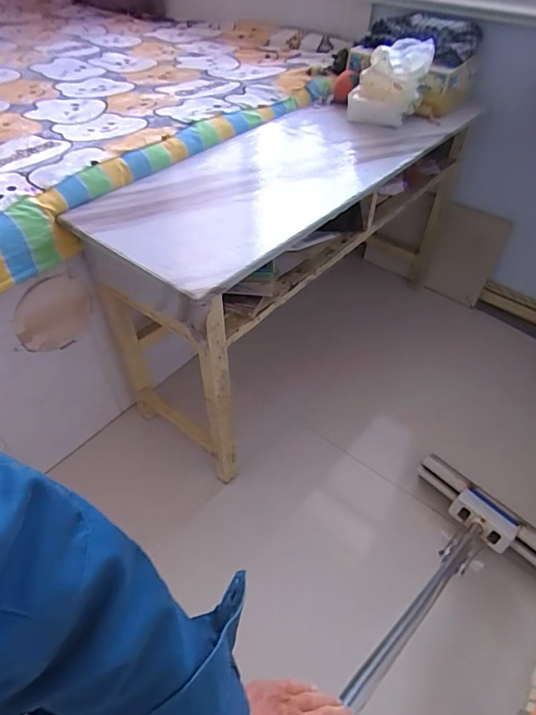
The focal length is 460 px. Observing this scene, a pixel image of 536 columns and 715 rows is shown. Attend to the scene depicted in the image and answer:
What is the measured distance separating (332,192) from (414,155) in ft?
0.890

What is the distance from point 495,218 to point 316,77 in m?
0.727

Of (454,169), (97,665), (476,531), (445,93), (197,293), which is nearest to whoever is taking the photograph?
(97,665)

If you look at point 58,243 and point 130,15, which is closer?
point 58,243

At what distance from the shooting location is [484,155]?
4.658ft

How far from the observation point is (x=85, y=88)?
1.358 meters

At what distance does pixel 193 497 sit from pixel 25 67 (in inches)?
54.30

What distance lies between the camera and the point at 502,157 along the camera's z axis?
4.562 feet

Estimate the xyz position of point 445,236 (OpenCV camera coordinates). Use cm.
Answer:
(63.0, -42.9, 164.4)

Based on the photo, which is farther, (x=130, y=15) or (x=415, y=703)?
(x=130, y=15)

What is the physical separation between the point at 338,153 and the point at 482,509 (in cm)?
90.5

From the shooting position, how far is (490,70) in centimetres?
130.1

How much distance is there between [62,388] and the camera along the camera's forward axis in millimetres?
1134

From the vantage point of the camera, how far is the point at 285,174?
1.046 meters

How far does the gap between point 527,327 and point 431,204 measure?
566mm

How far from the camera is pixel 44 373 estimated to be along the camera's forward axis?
1.078 metres

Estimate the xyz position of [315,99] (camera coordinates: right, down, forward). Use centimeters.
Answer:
(13.8, -75.4, 135.4)

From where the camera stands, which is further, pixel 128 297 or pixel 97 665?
pixel 128 297

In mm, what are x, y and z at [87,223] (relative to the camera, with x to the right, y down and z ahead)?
(-339, -251, 870)

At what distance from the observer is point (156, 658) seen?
285mm

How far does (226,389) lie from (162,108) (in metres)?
0.798

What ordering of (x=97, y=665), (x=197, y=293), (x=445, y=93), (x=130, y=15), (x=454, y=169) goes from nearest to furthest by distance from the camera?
(x=97, y=665), (x=197, y=293), (x=445, y=93), (x=454, y=169), (x=130, y=15)

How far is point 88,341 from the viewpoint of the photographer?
1143 mm
